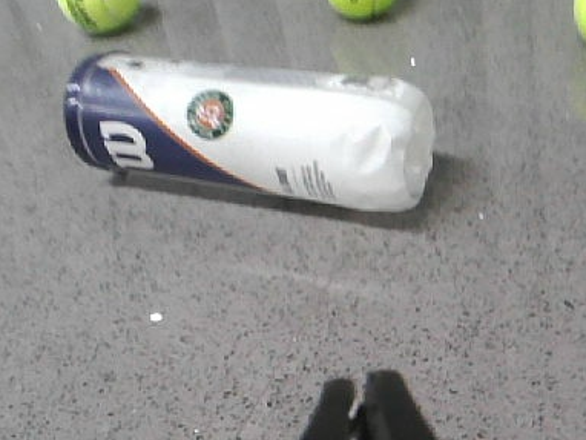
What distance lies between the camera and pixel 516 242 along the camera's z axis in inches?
15.94

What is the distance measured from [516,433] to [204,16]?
513 millimetres

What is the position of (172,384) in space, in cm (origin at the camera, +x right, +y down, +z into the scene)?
(-5.7, 7.9, 36.8)

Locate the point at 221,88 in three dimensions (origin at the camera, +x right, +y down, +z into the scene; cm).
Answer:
(-4.1, -7.6, 44.0)

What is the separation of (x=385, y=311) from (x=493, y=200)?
10.7 centimetres

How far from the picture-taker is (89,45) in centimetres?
69.5

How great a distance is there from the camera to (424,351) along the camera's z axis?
1.170ft

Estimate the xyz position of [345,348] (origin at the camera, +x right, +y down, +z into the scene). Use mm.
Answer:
(26, 63, 366)

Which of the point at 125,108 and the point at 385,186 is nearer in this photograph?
the point at 385,186

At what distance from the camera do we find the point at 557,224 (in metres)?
0.410

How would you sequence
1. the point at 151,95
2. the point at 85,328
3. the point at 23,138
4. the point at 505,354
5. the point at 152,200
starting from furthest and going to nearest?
1. the point at 23,138
2. the point at 152,200
3. the point at 151,95
4. the point at 85,328
5. the point at 505,354

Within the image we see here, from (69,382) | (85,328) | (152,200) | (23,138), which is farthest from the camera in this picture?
(23,138)

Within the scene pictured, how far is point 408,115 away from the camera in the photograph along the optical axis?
1.325ft

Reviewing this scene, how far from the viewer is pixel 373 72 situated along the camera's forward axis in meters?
0.579

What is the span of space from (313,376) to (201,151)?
0.157 m

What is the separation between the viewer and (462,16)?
0.629 m

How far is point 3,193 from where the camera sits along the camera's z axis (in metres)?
0.525

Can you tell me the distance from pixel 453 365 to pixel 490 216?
112 mm

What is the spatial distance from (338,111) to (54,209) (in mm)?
205

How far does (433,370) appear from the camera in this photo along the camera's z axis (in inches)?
13.65

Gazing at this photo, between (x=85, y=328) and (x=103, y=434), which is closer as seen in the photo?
(x=103, y=434)

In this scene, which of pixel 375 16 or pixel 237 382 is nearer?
pixel 237 382

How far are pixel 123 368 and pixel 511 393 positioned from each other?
18.7 centimetres
